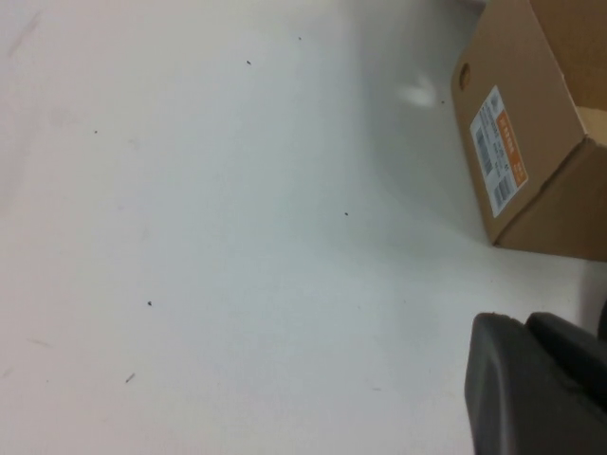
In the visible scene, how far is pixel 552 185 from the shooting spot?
15.88 inches

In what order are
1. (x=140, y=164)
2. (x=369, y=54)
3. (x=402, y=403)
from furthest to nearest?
(x=369, y=54) → (x=140, y=164) → (x=402, y=403)

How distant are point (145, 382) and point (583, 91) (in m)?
0.521

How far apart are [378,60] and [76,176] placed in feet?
1.049

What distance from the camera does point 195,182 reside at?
43.9 cm

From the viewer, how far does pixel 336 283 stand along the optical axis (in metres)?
0.414

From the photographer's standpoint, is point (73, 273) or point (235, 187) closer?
point (73, 273)

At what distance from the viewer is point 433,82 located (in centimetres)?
57.9

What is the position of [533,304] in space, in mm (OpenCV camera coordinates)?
(179, 49, 444)

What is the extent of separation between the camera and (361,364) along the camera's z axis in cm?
38.2

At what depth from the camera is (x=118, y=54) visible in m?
0.499

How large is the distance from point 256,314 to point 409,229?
0.488 feet

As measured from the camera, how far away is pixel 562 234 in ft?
1.485

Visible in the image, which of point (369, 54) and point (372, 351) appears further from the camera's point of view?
point (369, 54)

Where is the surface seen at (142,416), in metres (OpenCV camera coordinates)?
(-0.091, 0.102, 0.334)

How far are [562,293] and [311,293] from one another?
206mm

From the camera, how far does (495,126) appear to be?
478mm

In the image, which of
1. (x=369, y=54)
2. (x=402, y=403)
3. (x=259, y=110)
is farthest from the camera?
(x=369, y=54)

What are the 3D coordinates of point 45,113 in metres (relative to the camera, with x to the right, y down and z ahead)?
(-0.196, -0.098, 0.445)

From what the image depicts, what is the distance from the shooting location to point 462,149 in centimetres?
53.0

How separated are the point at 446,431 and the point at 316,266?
140 millimetres

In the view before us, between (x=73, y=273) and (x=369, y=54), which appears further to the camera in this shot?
(x=369, y=54)

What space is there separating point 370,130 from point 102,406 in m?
0.320
